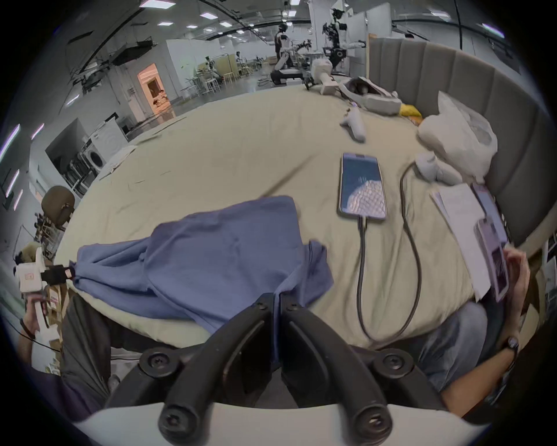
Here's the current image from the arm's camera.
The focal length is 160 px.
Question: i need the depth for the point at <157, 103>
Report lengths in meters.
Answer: 4.392

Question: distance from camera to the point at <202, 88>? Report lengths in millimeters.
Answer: 4062

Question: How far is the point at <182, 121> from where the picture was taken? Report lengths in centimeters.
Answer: 67.3

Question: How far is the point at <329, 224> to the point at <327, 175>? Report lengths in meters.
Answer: 0.101

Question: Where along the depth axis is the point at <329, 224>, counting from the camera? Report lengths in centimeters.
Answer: 22.2

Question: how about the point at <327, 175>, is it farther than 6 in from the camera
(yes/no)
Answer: yes

